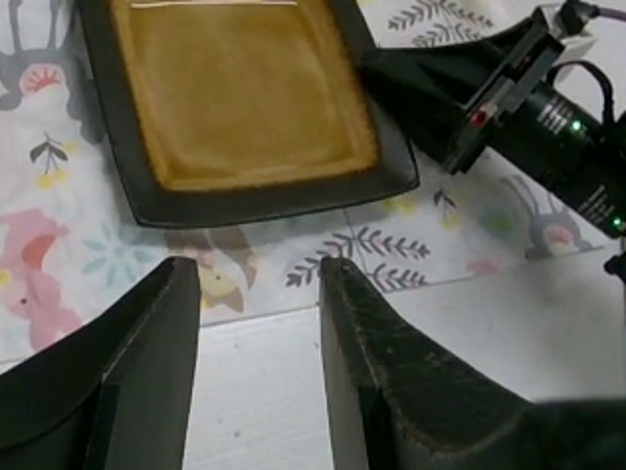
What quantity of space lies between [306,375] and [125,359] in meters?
0.367

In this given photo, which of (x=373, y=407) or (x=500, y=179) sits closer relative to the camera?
(x=373, y=407)

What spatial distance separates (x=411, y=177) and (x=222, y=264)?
0.475 ft

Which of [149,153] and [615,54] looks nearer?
[149,153]

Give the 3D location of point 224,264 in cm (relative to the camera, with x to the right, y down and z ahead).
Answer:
(-5.2, 1.7, 45.3)

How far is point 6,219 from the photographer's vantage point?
40.3 cm

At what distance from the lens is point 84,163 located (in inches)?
17.09

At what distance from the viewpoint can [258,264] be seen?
0.463m

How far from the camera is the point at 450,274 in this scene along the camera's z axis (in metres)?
0.529

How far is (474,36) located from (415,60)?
0.141 metres

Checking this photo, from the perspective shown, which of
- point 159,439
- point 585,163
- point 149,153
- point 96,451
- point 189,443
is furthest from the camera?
point 585,163

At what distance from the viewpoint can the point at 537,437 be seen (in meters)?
0.038

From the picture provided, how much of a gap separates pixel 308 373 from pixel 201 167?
0.137 meters

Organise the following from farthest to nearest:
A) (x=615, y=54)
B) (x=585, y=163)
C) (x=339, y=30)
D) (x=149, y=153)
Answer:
(x=615, y=54) > (x=339, y=30) > (x=585, y=163) > (x=149, y=153)

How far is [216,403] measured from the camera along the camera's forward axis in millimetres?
422

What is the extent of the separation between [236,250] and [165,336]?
1.127 ft

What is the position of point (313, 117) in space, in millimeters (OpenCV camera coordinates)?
(0, -79, 519)

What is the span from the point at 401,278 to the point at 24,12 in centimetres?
28.6

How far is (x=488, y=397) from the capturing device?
82 millimetres

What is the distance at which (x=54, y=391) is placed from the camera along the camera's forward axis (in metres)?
0.082

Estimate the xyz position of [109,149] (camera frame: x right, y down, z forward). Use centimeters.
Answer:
(-11.8, -5.0, 44.4)

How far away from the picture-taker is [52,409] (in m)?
0.076

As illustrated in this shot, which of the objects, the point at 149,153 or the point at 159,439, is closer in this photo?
the point at 159,439
